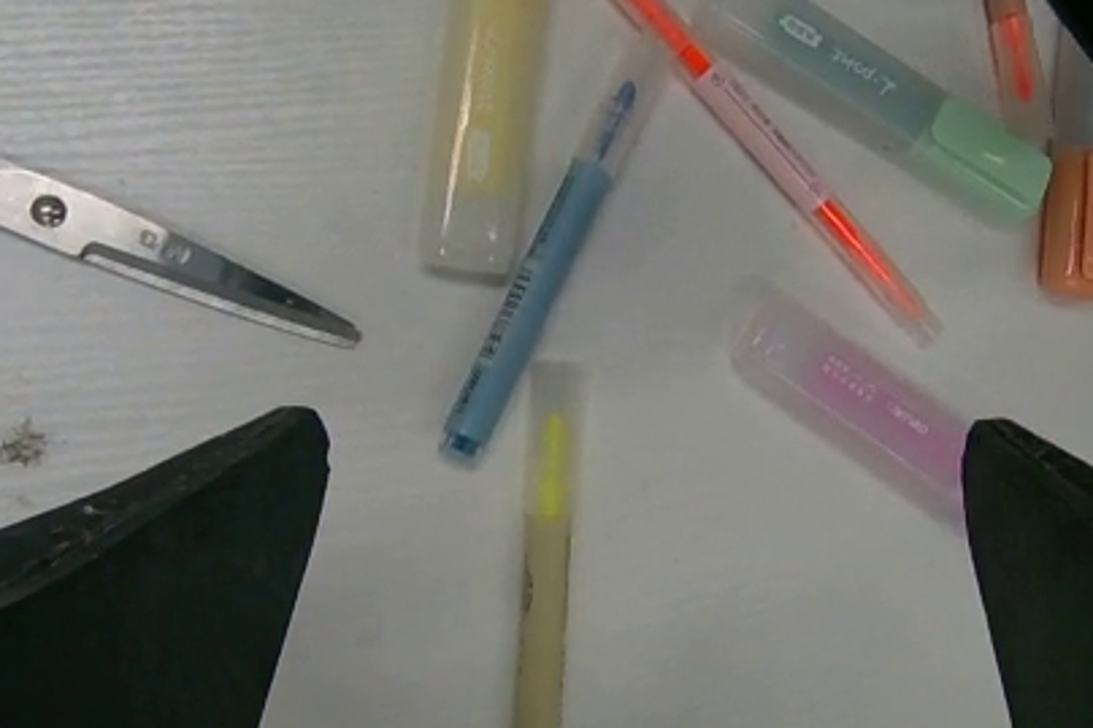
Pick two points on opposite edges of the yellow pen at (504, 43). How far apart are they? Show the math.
Physical size ≈ 2.2 cm
Edge pixels: (448, 37), (539, 48)
Size in pixels = sqrt((539 - 448)^2 + (48 - 37)^2) = 92 px
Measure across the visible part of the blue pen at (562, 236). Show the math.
Physical size ≈ 12.0 cm
Edge pixels: (454, 454), (657, 45)
Size in pixels = sqrt((657 - 454)^2 + (454 - 45)^2) = 457 px
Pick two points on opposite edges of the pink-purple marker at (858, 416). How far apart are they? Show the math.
Physical size ≈ 2.6 cm
Edge pixels: (837, 448), (891, 370)
Size in pixels = sqrt((891 - 837)^2 + (448 - 370)^2) = 95 px
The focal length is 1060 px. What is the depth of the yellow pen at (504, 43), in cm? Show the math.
Distance = focal length * physical size / size in pixels = 1060 * 2.2 / 92 = 25.3 cm
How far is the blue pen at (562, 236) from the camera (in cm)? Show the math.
Distance = focal length * physical size / size in pixels = 1060 * 12.0 / 457 = 27.8 cm
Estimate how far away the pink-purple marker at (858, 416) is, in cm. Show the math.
Distance = focal length * physical size / size in pixels = 1060 * 2.6 / 95 = 29.0 cm
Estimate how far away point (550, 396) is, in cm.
26.8
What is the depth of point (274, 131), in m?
0.249
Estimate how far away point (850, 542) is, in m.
0.294
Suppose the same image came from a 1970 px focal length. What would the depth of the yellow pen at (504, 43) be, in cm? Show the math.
Distance = focal length * physical size / size in pixels = 1970 * 2.2 / 92 = 47.1 cm
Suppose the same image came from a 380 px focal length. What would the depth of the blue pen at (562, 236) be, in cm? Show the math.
Distance = focal length * physical size / size in pixels = 380 * 12.0 / 457 = 10.0 cm
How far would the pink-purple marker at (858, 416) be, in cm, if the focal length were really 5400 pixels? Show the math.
Distance = focal length * physical size / size in pixels = 5400 * 2.6 / 95 = 147.8 cm
